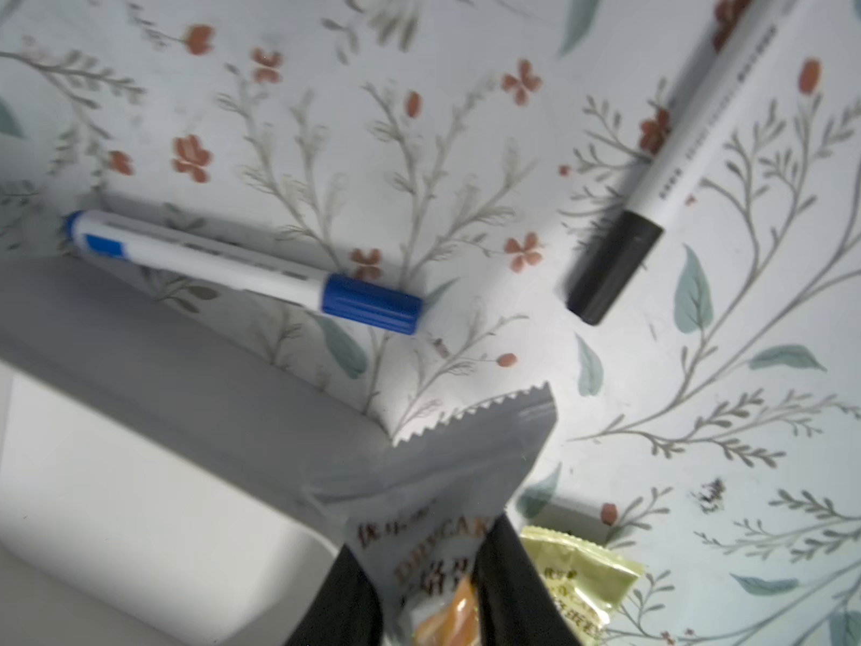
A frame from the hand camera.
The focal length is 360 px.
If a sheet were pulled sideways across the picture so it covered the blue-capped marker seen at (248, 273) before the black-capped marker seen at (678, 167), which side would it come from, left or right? Left
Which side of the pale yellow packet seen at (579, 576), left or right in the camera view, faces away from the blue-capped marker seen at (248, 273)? Right
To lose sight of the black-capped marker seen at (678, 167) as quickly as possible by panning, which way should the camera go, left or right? Left
